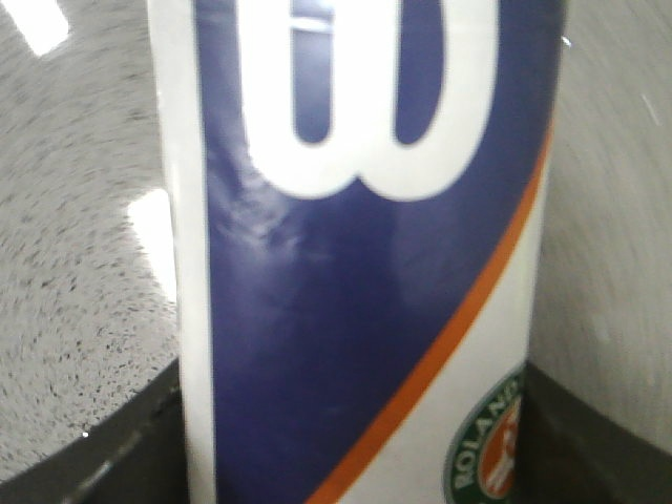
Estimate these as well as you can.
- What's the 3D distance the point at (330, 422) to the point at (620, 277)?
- 20.3cm
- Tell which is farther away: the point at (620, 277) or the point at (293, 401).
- the point at (620, 277)
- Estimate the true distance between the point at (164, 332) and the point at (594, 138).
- 21.3cm
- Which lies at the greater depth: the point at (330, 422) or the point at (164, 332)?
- the point at (164, 332)
